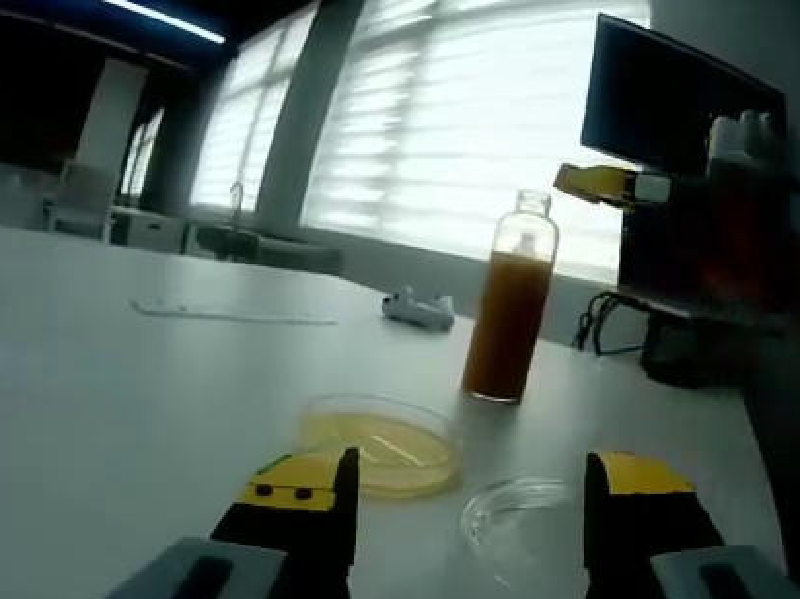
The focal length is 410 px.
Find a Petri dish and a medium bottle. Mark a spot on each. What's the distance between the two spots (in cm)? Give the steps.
Petri dish: pixel (405, 442), depth: about 25.9 cm
Medium bottle: pixel (522, 255), depth: about 40.7 cm
Gap in the image plane: about 16.6 cm
Depth gap = 40.7 - 25.9 = 14.8 cm
Distance = sqrt(gap in the image plane^2 + depth gap^2) = sqrt(16.6^2 + 14.8^2) = 22.2 cm
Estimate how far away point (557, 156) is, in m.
1.45
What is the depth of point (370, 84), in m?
2.19
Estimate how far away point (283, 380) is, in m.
0.33
